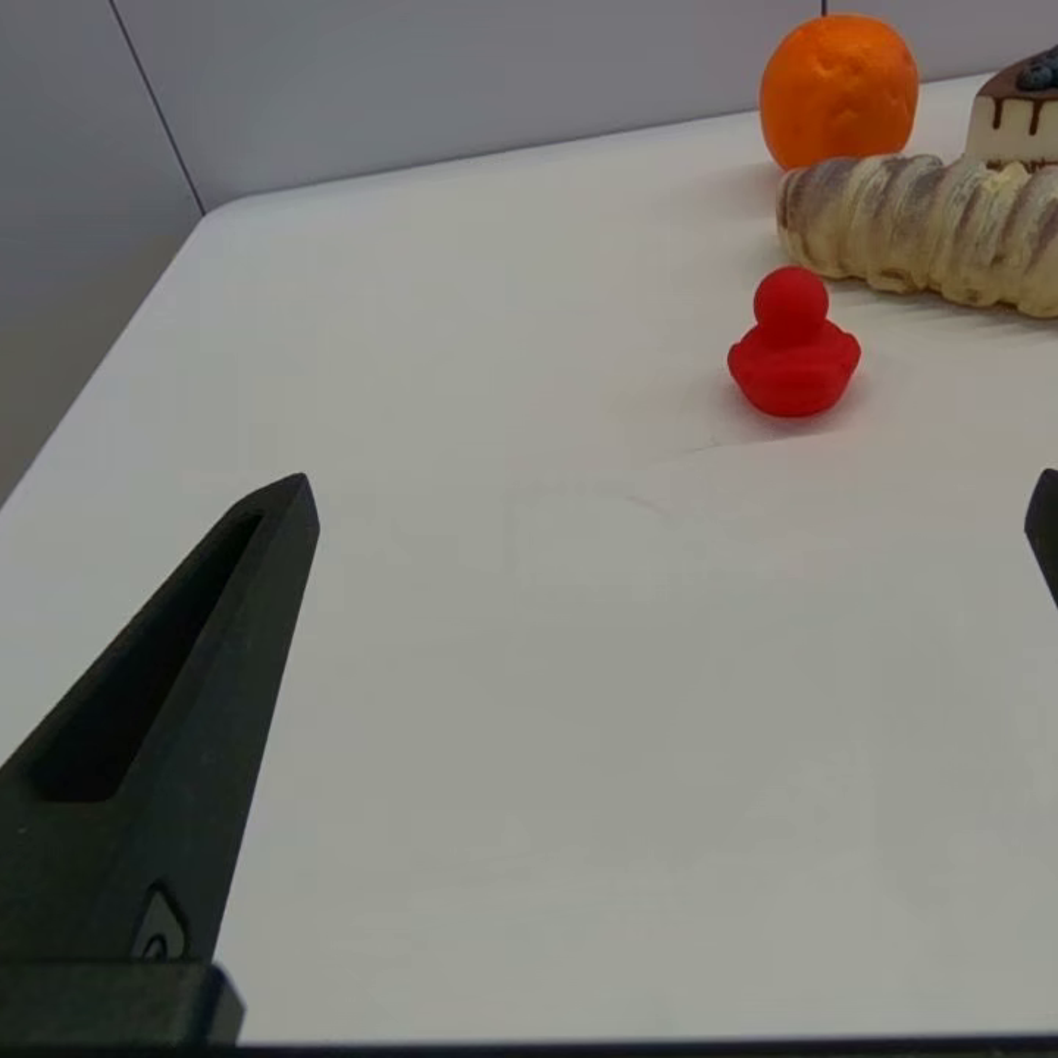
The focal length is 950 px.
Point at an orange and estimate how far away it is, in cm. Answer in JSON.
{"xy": [838, 97], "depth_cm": 43.2}
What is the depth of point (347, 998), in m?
0.20
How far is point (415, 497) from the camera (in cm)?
33.4
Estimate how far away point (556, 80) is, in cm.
56.7
